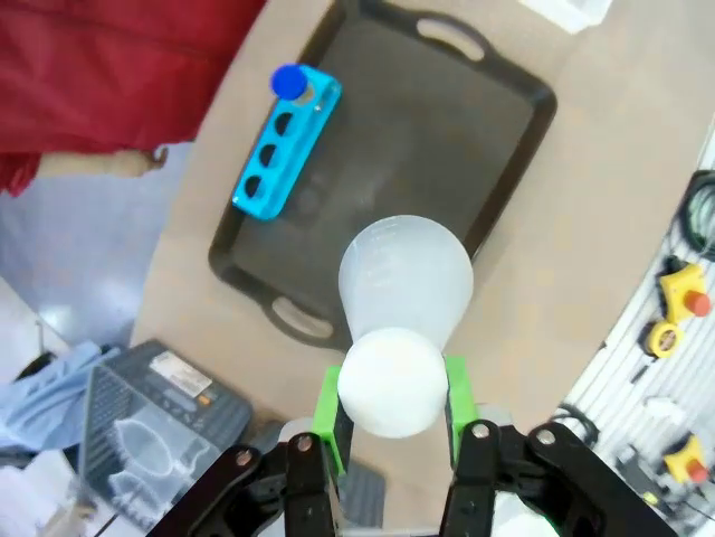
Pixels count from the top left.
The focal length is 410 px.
depth reading for pixel (135, 102) (mm) = 435
the tray located at (469, 134) z-depth (mm) = 433
spatial distance pixel (135, 102) to the tray located at (469, 134) (mm) = 418
